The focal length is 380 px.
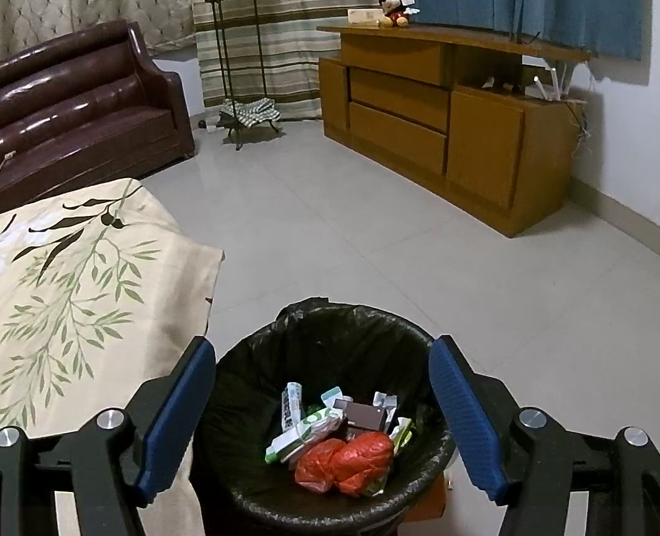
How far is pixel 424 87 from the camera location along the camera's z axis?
1.320 m

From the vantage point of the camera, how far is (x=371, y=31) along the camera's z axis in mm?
1346

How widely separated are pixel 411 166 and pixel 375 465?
58.22 inches

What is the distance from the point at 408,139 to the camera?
60.65 inches

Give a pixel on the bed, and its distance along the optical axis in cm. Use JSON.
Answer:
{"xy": [30, 280], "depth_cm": 30.9}

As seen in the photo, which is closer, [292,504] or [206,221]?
[292,504]

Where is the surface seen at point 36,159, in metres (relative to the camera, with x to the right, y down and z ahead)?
(-1.523, -0.540, 1.506)

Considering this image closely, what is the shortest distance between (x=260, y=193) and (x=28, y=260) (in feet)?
4.524

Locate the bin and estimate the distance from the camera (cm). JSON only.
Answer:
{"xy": [255, 492], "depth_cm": 27.6}

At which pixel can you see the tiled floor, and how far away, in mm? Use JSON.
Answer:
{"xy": [539, 292], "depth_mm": 1058}

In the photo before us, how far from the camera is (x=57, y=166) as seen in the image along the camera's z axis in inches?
58.73

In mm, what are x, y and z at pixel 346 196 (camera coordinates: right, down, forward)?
(71, -300, 1594)

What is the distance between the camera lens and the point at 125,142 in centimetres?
173.4

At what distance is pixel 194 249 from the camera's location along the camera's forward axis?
1.166 ft

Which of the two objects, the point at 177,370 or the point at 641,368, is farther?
the point at 641,368

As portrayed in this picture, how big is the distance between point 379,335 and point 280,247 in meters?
0.987

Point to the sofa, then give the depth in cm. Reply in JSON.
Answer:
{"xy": [37, 118], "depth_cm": 165.9}

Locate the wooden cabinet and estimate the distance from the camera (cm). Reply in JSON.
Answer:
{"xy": [446, 126], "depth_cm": 131.6}

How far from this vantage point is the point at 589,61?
1113 mm

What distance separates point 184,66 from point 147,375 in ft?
8.781

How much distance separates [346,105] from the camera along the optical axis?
1836 mm

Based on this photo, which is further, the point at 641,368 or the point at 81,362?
the point at 641,368
